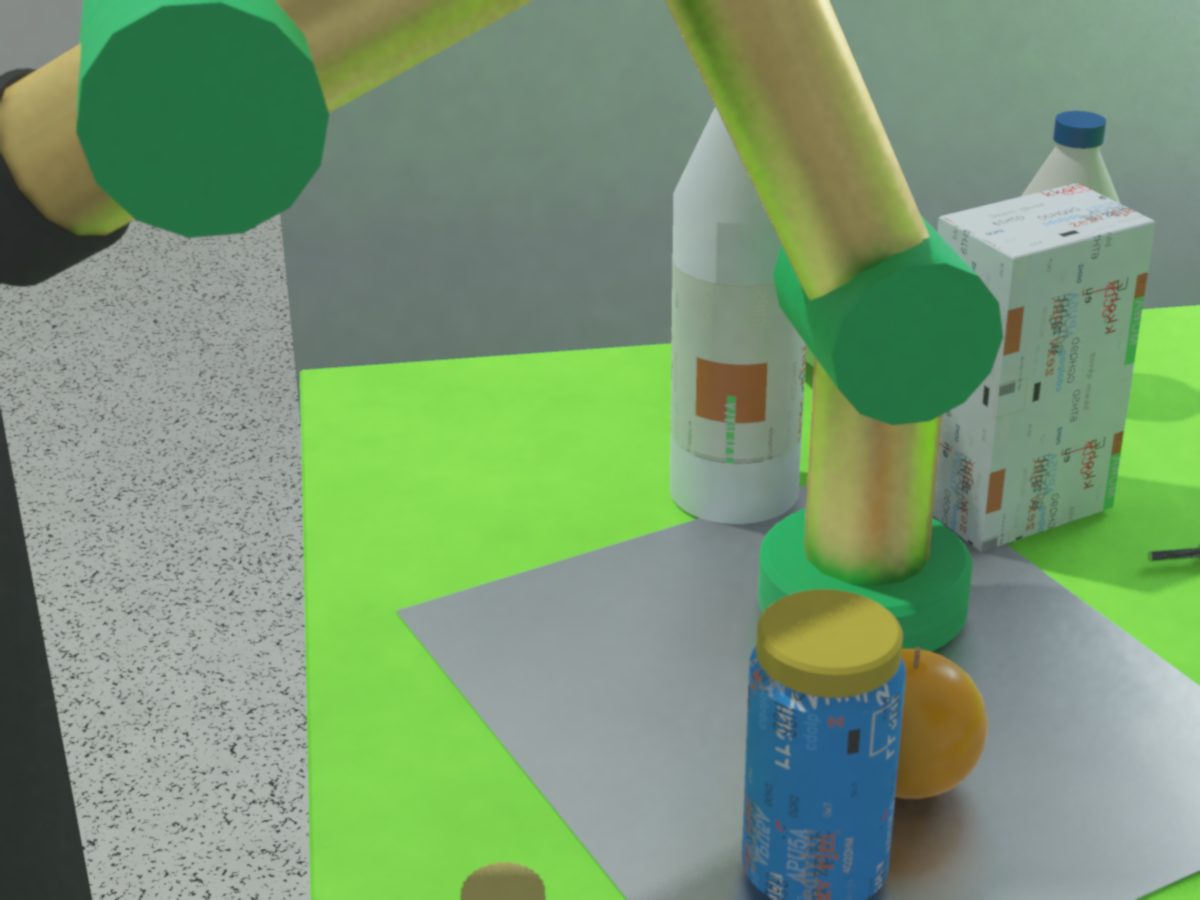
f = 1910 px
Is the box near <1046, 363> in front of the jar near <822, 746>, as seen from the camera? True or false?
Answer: False.
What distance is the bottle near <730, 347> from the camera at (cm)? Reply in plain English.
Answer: About 104.1 cm from the camera.
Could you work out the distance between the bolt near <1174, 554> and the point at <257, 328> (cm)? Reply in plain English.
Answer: It comes to 226.8 cm.
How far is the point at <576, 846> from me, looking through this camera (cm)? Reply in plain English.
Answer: About 86.5 cm from the camera.
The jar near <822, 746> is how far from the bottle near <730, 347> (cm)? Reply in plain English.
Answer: Straight line: 32.1 cm.
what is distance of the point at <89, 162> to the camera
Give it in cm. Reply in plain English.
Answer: The point at <89, 162> sits about 65.0 cm away.
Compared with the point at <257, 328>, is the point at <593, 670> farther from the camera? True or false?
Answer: False.
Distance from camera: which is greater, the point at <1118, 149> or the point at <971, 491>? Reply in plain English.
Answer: Looks like the point at <1118, 149>.
